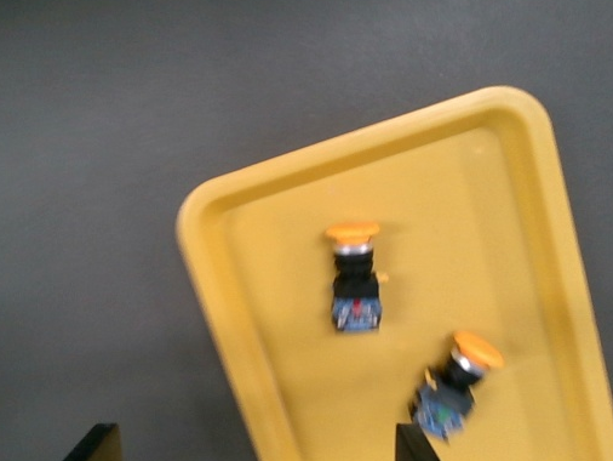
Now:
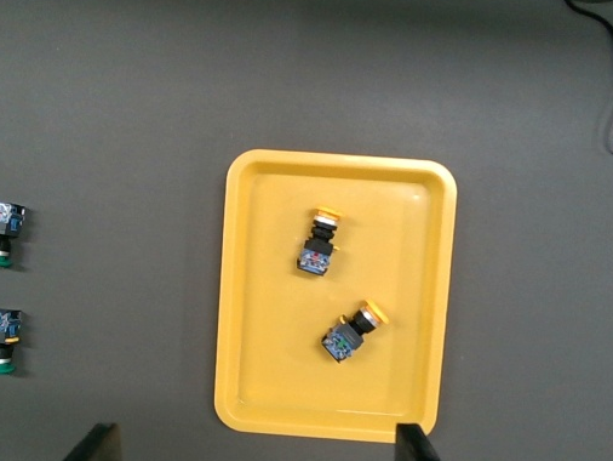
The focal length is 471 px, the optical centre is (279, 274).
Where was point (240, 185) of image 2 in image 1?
[205, 237]
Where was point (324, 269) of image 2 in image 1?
[376, 320]
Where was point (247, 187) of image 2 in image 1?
[218, 235]
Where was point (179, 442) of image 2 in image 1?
out of view
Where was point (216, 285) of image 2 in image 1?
[233, 384]
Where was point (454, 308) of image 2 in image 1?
[598, 296]
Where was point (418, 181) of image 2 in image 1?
[475, 125]
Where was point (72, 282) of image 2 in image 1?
[51, 440]
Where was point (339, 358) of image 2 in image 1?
[446, 436]
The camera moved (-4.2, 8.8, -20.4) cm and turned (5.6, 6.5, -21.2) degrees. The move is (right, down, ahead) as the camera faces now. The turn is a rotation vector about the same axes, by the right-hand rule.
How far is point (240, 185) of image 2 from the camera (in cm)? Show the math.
Match in image 1: (205, 237)
Lens distortion: small
Corrected for the turn = (205, 237) rotated by (-5.6, -6.5, 21.2) degrees = (161, 247)
Disparity in x = 161 - 240 = -79 px
Pixels from centre = 161 - 279 = -118 px
Depth = (focal length × move right - pixels from centre × move ahead) / disparity = (471 × (-4.2) - (-118) × (-20.4)) / (-79) = (-1978.2 - 2407.2) / (-79) = -4385.4 / (-79) = 55.5 cm
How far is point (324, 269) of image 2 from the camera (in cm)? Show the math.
Match in image 1: (376, 320)
Lens distortion: small
Corrected for the turn = (376, 320) rotated by (-5.6, -6.5, 21.2) degrees = (292, 388)
Disparity in y = 388 - 269 = 119 px
Pixels from centre = 388 - 274 = 114 px
Depth = (focal length × move down - pixels from centre × move ahead) / disparity = (471 × 8.8 - 114 × (-20.4)) / 119 = (4144.8 - (-2325.6)) / 119 = 6470.4 / 119 = 54.4 cm
